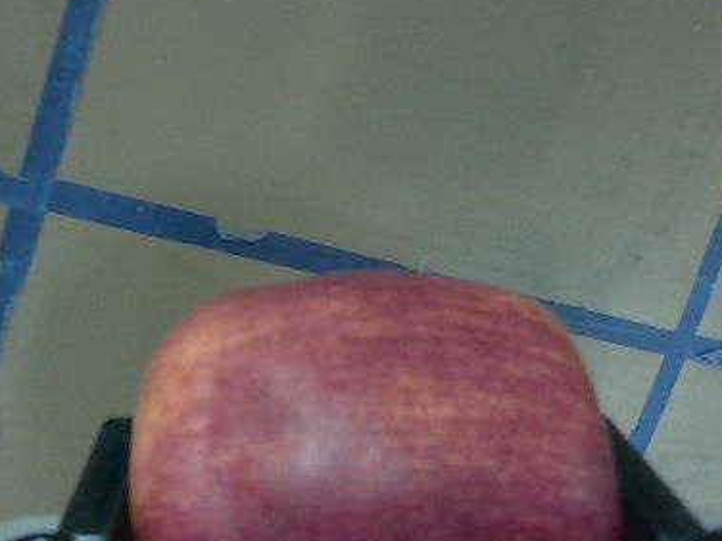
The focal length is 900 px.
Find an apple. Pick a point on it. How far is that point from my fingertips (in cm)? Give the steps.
Where the fingertips would meet: at (355, 461), depth: about 15.9 cm
Apple: at (375, 495), depth: about 11.1 cm
Forward = object depth - fingertip depth = 11.1 - 15.9 = -4.8 cm
Right of the fingertips: about -0.1 cm
Down from the fingertips: about -0.8 cm
Total distance = sqrt(forward^2 + right^2 + down^2) = sqrt((-4.8)^2 + (-0.1)^2 + (-0.8)^2) = 4.9 cm
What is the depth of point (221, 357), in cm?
12.6
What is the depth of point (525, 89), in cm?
29.1
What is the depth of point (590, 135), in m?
0.303
